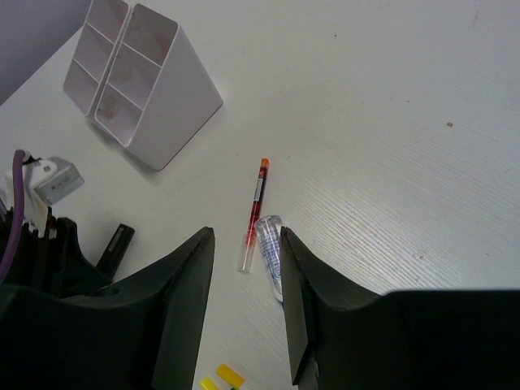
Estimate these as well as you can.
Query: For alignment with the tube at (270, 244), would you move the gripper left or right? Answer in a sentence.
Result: To bring the tool in line with the tube at (270, 244), nudge it right.
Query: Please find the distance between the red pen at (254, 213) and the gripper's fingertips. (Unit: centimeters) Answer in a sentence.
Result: Right now, the red pen at (254, 213) is 23.0 centimeters from the gripper tips.
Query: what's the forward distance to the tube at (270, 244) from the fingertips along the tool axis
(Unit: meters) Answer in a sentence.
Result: Along the tool axis, the tube at (270, 244) sits beyond the tool tip by 0.094 meters.
